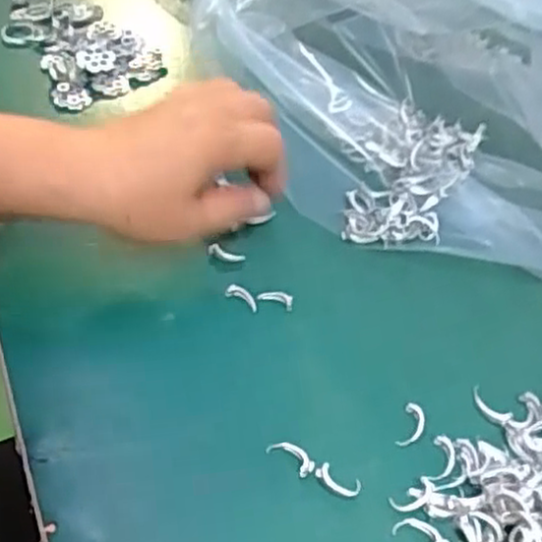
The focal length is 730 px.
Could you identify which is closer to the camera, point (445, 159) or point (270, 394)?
point (270, 394)

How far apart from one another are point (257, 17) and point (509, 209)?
0.659 feet

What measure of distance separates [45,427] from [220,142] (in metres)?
0.159

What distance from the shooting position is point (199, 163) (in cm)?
35.0

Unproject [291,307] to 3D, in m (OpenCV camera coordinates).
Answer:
(0.010, 0.020, 0.400)

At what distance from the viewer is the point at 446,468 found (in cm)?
34.3

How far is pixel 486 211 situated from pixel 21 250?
0.273 m

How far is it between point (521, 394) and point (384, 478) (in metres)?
0.090

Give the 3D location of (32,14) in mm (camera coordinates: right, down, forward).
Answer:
(-179, -191, 548)

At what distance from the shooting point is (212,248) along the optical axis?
41.5 centimetres

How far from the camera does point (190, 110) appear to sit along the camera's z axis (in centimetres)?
35.5

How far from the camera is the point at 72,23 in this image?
53.4 cm

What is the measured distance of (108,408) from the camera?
34.3cm

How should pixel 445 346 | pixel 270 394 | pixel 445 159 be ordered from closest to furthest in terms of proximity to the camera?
pixel 270 394 < pixel 445 346 < pixel 445 159

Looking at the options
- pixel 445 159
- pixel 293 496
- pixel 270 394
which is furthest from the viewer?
pixel 445 159

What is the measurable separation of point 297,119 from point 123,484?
0.275m

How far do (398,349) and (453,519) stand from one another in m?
0.098

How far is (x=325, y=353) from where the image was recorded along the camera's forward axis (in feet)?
1.262

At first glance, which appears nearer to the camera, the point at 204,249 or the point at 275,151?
the point at 275,151

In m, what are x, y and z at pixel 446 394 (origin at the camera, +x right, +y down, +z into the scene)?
(0.087, 0.063, 0.375)

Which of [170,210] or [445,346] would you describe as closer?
[170,210]

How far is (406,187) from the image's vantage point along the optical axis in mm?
468

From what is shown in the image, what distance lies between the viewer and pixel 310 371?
0.375 meters
